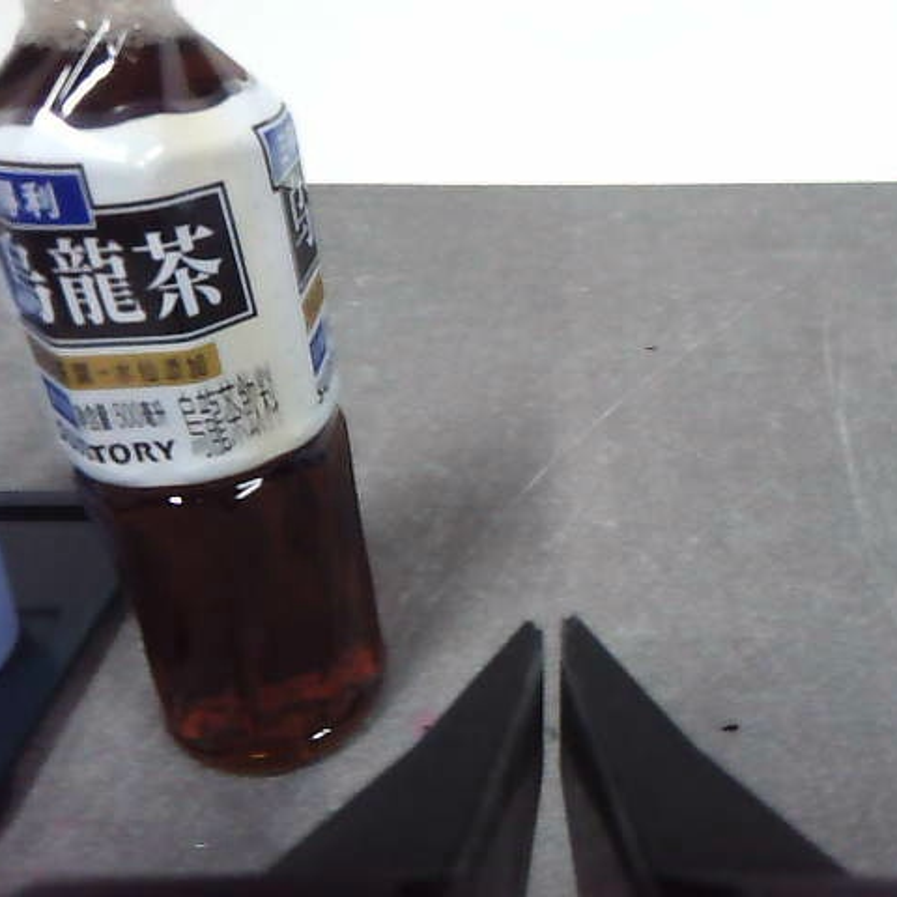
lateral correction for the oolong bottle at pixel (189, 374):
left
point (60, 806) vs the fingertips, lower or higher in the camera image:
lower
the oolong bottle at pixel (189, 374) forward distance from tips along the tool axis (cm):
6
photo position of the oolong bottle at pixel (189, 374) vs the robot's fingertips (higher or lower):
higher
